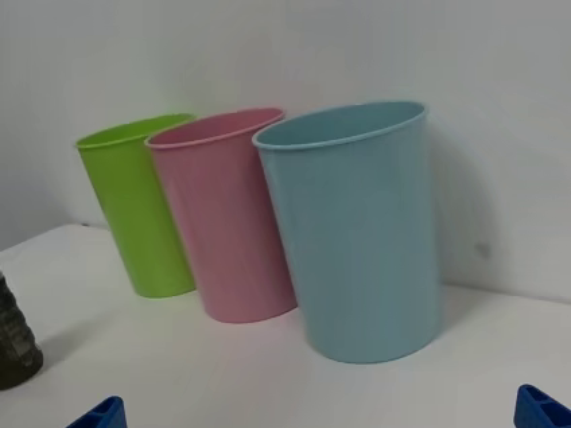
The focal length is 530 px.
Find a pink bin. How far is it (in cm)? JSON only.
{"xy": [214, 182], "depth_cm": 54.1}
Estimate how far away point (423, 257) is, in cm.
49.0
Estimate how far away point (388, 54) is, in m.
0.54
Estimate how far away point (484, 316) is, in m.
0.56
